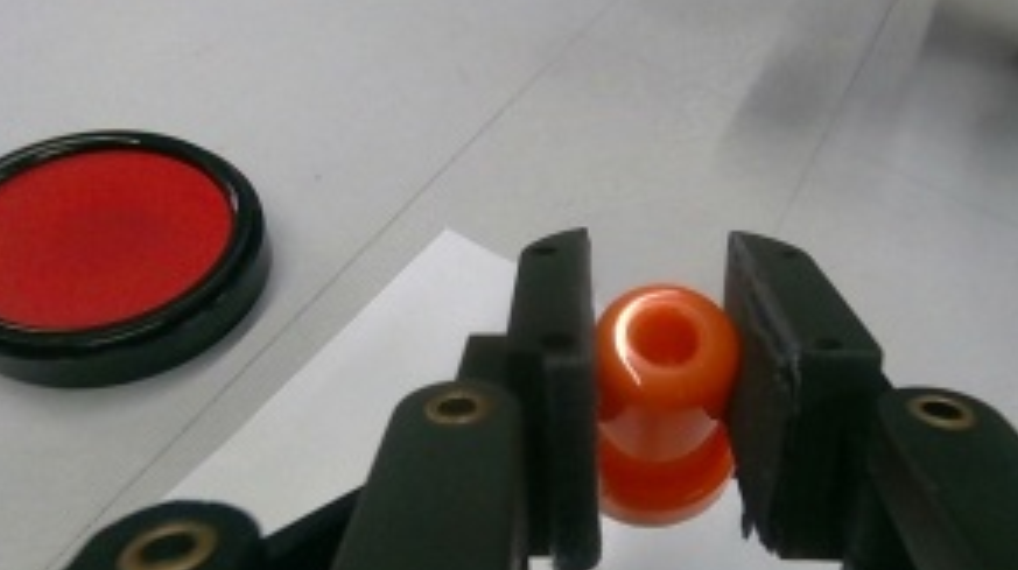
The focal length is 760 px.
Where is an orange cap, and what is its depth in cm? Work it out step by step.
Location: (662, 330)
Edges: (666, 288), (666, 522)
Span in pixels = 522 - 288 = 234 px
Actual span ≈ 3.1 cm
Depth = focal length · actual span / span in pixels = 760 · 3.1 / 234 = 10.1 cm
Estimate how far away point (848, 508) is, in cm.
8.2
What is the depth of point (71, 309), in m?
0.158
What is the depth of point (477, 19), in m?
0.260
